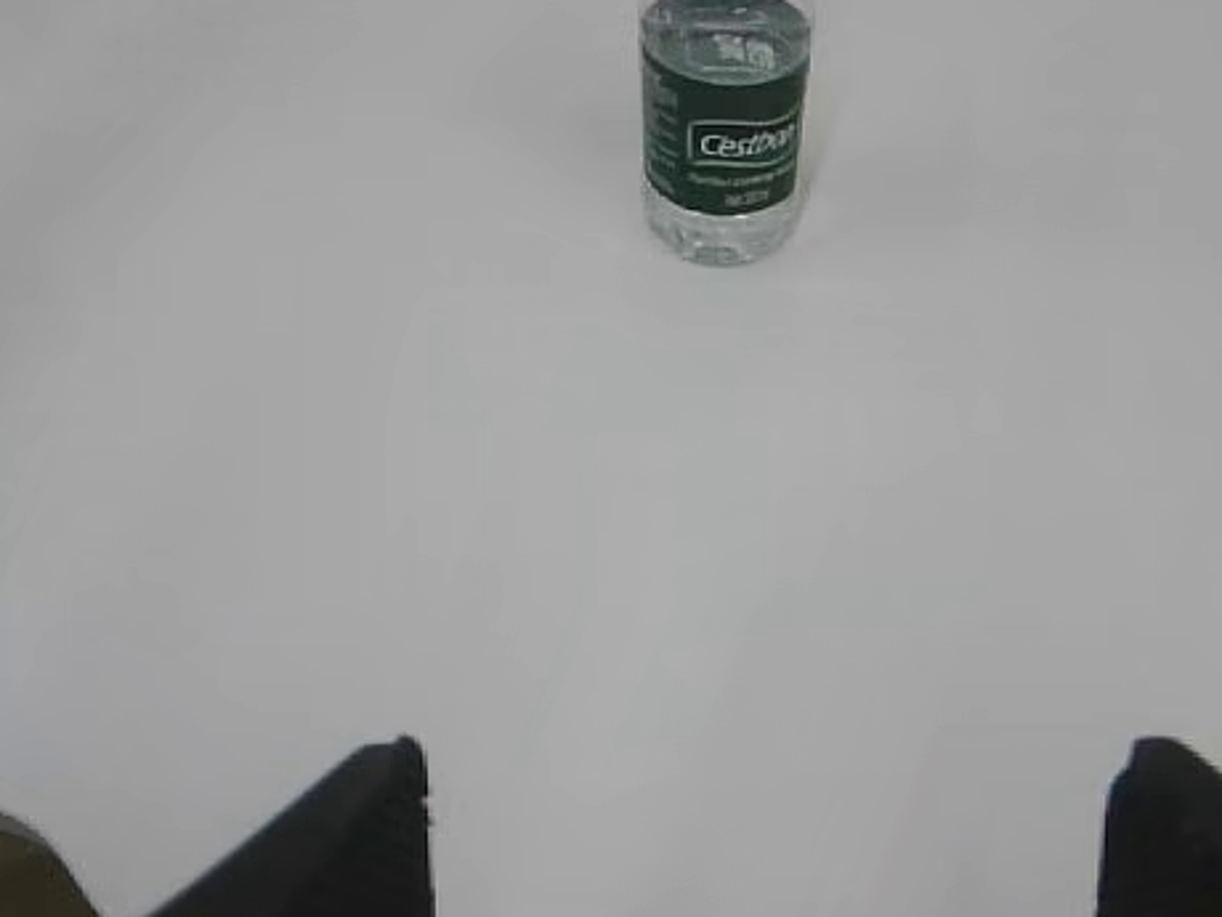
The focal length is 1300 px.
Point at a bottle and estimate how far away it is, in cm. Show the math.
Position in the image: (721, 120)
Opposite edges: (641, 95), (806, 95)
Size in the image = 806 - 641 = 165 px
True size ≈ 5.7 cm
Depth = focal length × true size / size in the image = 1300 × 5.7 / 165 = 44.9 cm
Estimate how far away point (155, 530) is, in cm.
40.7
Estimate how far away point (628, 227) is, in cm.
50.5
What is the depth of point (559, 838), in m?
0.35
